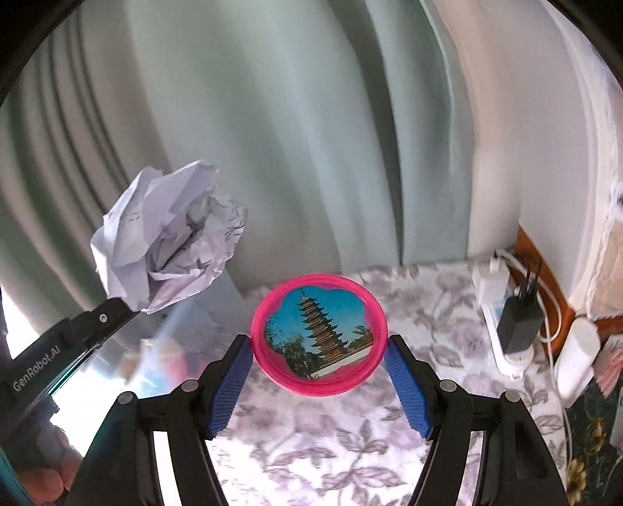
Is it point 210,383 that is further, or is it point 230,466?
point 230,466

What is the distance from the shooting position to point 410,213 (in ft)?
1.077

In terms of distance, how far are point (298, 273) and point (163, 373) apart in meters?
0.306

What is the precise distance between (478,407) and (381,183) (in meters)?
0.287

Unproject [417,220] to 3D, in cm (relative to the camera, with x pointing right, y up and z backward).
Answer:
(15.8, 8.0, -33.6)

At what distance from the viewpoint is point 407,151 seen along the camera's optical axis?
259 millimetres

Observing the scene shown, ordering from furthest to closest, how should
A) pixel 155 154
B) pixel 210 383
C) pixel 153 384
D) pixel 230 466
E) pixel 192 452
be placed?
pixel 155 154, pixel 230 466, pixel 153 384, pixel 210 383, pixel 192 452

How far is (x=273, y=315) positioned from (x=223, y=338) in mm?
286

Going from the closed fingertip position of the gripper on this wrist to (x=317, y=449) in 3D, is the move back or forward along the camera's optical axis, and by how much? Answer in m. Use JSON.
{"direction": "forward", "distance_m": 0.102}

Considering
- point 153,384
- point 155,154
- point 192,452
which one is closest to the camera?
point 192,452

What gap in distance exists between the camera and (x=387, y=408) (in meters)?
0.246

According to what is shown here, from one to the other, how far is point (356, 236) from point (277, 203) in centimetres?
13.6

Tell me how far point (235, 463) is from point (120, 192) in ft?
1.721

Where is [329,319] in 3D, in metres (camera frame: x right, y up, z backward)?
(0.008, -0.024, -0.120)

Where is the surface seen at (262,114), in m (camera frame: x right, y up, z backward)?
(-0.069, 0.212, -0.265)

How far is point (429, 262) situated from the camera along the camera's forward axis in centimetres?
40.3

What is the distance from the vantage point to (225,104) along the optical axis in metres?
0.255

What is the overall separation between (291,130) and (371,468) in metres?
0.425

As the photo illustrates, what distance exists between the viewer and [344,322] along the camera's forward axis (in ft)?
0.387

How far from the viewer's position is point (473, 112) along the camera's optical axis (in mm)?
226

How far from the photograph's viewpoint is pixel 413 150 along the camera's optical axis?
0.254 m

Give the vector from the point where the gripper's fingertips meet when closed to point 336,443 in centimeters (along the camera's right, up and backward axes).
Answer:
(2.5, -16.7, -10.2)

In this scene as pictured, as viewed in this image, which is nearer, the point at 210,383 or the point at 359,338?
the point at 210,383

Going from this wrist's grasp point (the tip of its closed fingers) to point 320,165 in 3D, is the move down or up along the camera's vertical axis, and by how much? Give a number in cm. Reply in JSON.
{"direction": "up", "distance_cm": 17.8}

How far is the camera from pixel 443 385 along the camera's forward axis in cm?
7.2

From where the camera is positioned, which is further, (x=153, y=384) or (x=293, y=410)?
(x=293, y=410)

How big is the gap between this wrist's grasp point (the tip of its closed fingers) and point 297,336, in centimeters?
1.7
